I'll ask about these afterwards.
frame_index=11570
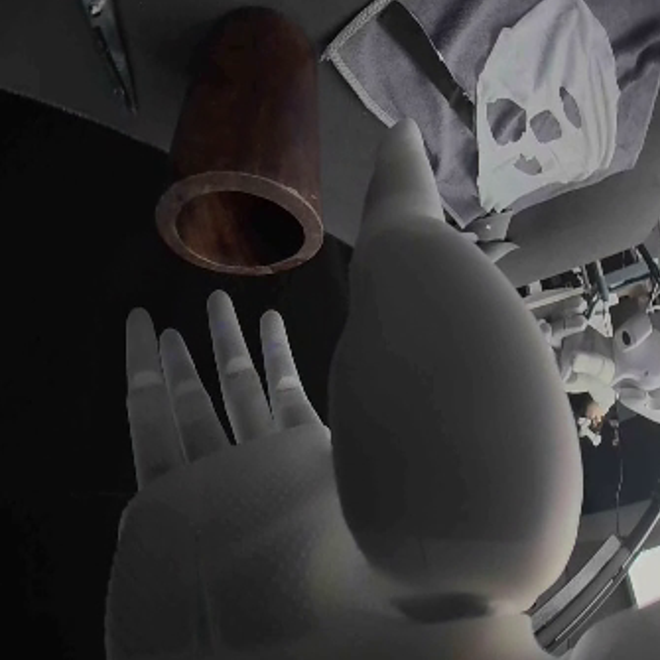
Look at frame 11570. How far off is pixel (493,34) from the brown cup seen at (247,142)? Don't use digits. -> one hundred seventy-six millimetres
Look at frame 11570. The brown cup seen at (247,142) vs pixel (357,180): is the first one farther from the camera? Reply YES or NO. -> NO
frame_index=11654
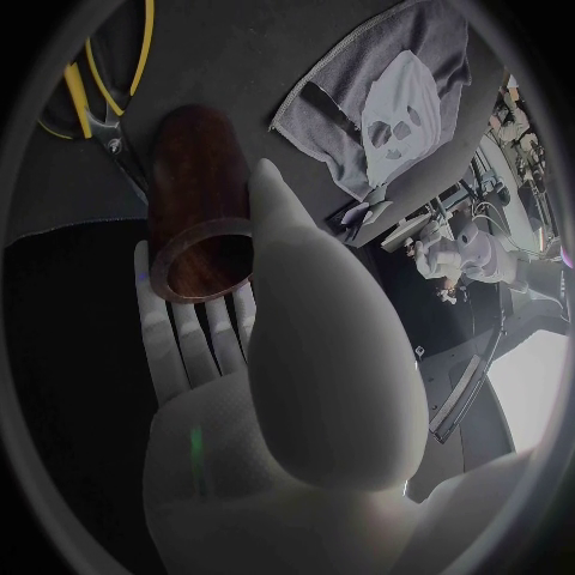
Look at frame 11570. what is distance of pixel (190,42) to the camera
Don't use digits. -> one hundred seventeen millimetres
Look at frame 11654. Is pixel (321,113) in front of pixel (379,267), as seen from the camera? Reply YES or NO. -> YES
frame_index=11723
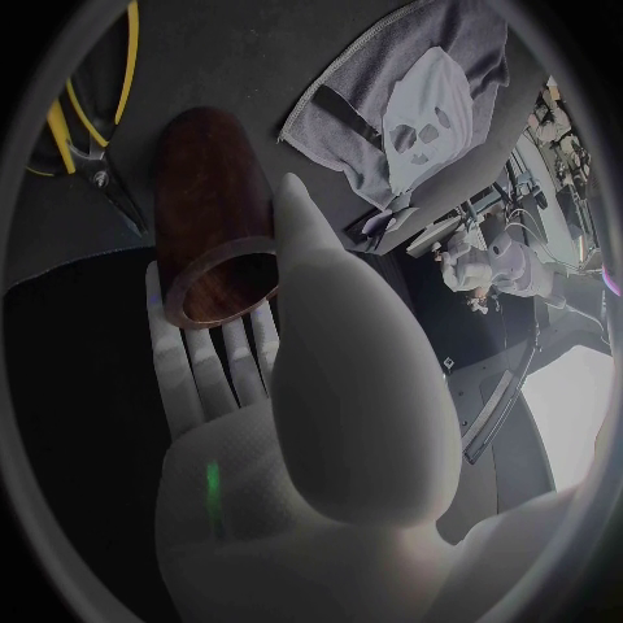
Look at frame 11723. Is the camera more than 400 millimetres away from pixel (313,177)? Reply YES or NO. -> NO
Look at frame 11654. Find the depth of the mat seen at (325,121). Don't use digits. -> one hundred forty-five millimetres
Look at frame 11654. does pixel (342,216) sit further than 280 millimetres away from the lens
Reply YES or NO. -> YES
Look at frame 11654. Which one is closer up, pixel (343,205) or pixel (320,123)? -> pixel (320,123)
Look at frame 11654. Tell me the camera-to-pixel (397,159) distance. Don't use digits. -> two hundred thirty-five millimetres
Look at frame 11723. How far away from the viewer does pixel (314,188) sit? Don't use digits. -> two hundred twenty-two millimetres
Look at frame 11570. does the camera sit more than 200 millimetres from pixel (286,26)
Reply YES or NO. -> NO
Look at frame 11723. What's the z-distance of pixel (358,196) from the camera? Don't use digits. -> two hundred seventy-eight millimetres
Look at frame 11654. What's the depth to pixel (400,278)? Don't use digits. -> two thousand one hundred eighty-three millimetres
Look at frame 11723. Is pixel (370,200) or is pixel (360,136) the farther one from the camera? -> pixel (370,200)
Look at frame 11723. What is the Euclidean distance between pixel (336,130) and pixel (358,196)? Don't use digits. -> one hundred fifty-one millimetres
